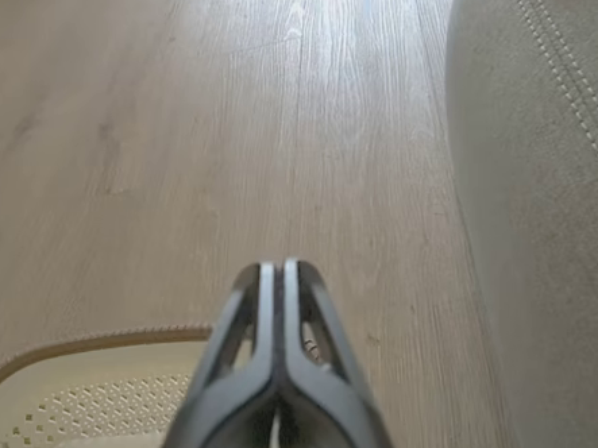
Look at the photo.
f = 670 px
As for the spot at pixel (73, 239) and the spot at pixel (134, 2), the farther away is the spot at pixel (134, 2).
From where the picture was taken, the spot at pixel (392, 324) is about 643 millimetres away.
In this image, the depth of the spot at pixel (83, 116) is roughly 1076 millimetres.
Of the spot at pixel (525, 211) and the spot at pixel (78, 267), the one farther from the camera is the spot at pixel (78, 267).
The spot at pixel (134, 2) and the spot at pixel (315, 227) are 844 millimetres apart.
